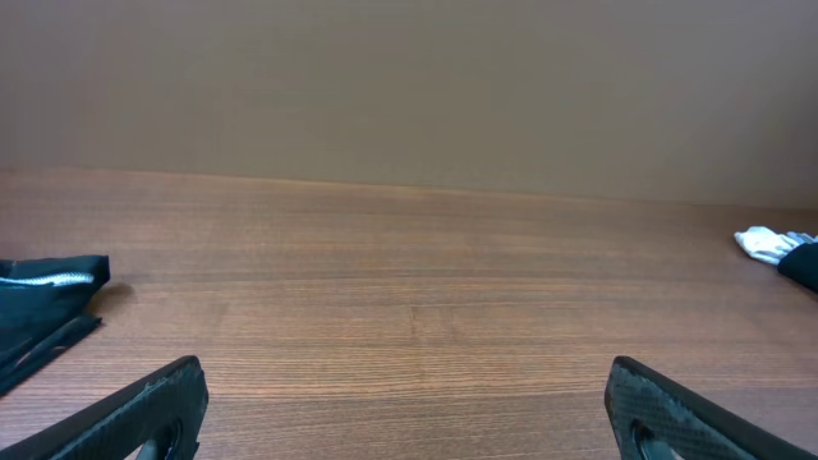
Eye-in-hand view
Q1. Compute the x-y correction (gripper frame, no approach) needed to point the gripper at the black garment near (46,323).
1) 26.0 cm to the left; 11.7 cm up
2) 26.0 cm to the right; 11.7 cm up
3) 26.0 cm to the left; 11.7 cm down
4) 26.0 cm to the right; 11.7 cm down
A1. 3) 26.0 cm to the left; 11.7 cm down

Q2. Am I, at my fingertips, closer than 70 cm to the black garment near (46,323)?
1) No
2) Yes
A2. 2) Yes

